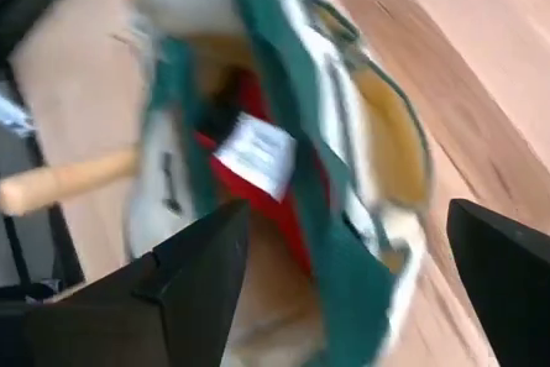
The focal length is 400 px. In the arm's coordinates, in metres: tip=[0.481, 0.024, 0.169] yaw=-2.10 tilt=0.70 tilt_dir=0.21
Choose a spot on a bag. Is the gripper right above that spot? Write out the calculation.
Bag: pixel (281, 126)
Spot straight below the gripper: (465, 205)
Gap right in the image: about -0.044 m
Gap up in the image: about 0.032 m
Image right, in the arm's axes = (cos(yaw), sin(yaw)) = (cos(-2.10), sin(-2.10)) = (-0.505, -0.863)
Image up, in the arm's axes = (-sin(yaw), cos(yaw)) = (0.863, -0.505)
Move = gap right * image right + gap up * image up = -0.044 * (-0.505, -0.863) + 0.032 * (0.863, -0.505) = (0.050, 0.022) m
Goal = tip + move = (0.481, 0.024) + (0.050, 0.022) = (0.531, 0.046) m
Length of the move = sqrt(0.050^2 + 0.022^2) = 0.055 m
Lined up (within 0.02 m)? 0.055 >= 0.02, so no
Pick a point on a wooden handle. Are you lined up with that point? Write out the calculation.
Wooden handle: pixel (31, 189)
Spot straight below the gripper: (465, 205)
Gap right in the image: about -0.144 m
Gap up in the image: about 0.007 m
Image right, in the arm's axes = (cos(yaw), sin(yaw)) = (cos(-2.10), sin(-2.10)) = (-0.505, -0.863)
Image up, in the arm's axes = (-sin(yaw), cos(yaw)) = (0.863, -0.505)
Move = gap right * image right + gap up * image up = -0.144 * (-0.505, -0.863) + 0.007 * (0.863, -0.505) = (0.079, 0.121) m
Goal = tip + move = (0.481, 0.024) + (0.079, 0.121) = (0.560, 0.145) m
Length of the move = sqrt(0.079^2 + 0.121^2) = 0.145 m
Lined up (within 0.02 m)? 0.145 >= 0.02, so no
